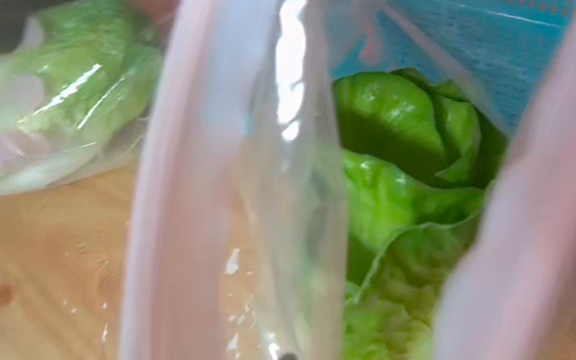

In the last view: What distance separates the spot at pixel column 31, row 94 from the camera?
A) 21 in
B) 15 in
B) 15 in
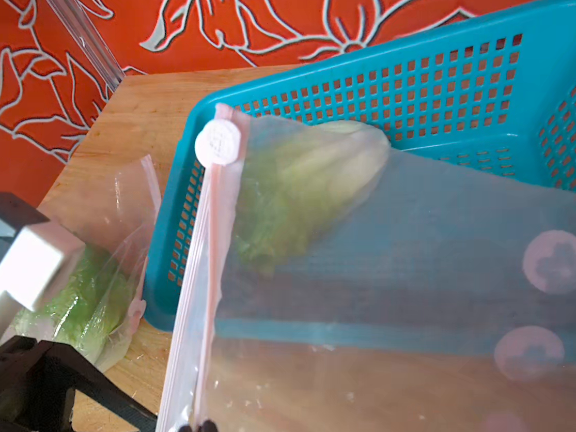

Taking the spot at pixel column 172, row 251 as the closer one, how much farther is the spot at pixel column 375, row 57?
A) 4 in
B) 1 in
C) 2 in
C) 2 in
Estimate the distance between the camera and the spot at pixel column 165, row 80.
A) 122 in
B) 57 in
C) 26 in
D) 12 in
C) 26 in
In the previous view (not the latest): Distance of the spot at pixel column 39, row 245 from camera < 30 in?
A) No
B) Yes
B) Yes
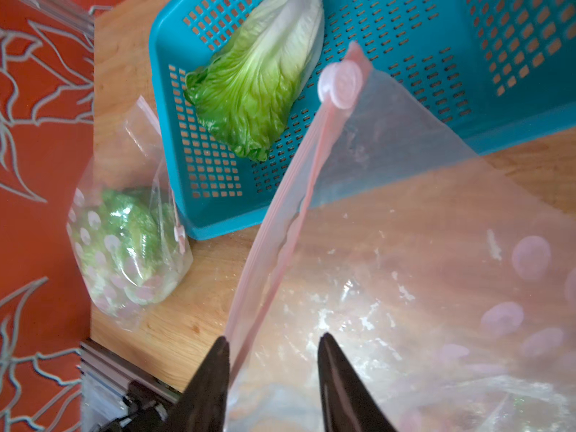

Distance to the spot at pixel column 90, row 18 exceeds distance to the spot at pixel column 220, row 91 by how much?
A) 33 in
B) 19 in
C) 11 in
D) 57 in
C) 11 in
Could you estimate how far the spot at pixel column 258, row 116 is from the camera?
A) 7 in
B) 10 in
B) 10 in
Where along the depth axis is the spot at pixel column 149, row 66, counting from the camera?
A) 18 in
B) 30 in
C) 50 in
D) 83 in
A) 18 in
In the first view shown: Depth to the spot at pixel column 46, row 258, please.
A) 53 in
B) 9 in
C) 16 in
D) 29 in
C) 16 in
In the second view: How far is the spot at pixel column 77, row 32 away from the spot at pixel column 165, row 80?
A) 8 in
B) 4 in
A) 8 in
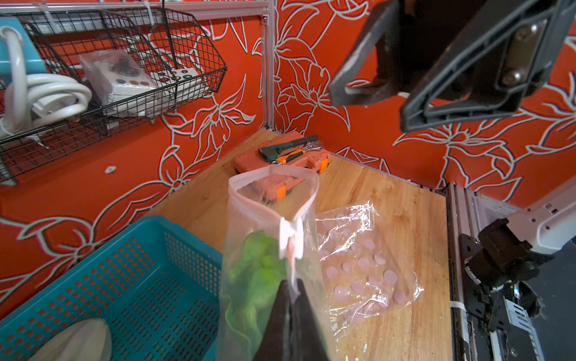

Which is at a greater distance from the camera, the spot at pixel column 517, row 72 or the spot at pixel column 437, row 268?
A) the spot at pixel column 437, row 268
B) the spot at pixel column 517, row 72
A) the spot at pixel column 437, row 268
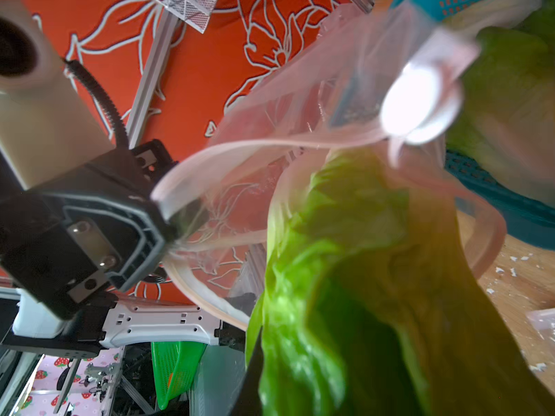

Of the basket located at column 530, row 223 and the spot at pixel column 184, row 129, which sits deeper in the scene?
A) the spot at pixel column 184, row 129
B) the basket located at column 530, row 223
A) the spot at pixel column 184, row 129
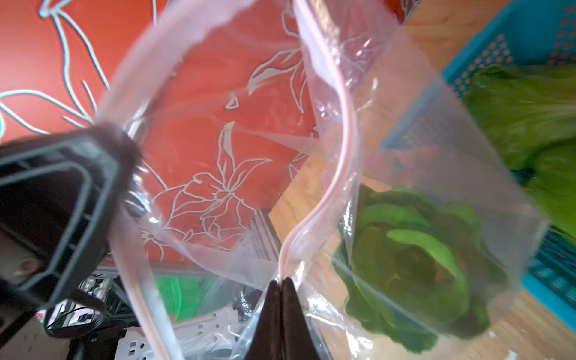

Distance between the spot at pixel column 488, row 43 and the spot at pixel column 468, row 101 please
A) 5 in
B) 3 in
B) 3 in
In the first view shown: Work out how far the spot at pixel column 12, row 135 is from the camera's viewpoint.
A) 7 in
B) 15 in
B) 15 in
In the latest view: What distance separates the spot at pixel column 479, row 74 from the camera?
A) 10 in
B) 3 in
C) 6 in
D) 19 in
A) 10 in
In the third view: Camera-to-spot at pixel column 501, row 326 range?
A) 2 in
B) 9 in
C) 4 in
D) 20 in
B) 9 in
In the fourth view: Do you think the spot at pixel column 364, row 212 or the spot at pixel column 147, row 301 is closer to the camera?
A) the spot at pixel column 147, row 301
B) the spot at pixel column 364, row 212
A) the spot at pixel column 147, row 301
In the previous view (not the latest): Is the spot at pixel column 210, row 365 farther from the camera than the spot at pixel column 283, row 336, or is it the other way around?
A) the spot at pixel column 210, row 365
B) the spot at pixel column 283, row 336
A) the spot at pixel column 210, row 365
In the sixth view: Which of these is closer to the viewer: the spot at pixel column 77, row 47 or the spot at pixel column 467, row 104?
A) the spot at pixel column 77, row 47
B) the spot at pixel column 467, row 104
B) the spot at pixel column 467, row 104
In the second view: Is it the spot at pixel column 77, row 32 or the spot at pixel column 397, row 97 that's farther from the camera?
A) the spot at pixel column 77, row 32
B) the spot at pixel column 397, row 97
A) the spot at pixel column 77, row 32
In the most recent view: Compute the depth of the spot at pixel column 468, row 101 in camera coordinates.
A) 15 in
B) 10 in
B) 10 in
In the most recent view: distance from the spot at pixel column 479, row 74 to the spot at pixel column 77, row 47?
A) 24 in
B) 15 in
A) 24 in
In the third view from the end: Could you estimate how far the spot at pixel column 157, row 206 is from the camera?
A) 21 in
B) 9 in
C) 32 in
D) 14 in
A) 21 in
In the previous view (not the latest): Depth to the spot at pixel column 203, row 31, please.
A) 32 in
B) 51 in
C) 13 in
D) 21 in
D) 21 in
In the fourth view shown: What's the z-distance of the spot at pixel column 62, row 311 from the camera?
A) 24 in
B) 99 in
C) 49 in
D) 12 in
D) 12 in
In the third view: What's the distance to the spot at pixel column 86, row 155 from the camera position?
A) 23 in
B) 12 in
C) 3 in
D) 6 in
A) 23 in
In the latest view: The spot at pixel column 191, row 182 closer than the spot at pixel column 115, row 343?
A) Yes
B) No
B) No
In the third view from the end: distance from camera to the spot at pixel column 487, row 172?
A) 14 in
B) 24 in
B) 24 in
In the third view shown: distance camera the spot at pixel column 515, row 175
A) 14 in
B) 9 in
B) 9 in
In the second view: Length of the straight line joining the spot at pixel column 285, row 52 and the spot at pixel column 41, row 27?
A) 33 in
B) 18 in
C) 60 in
B) 18 in
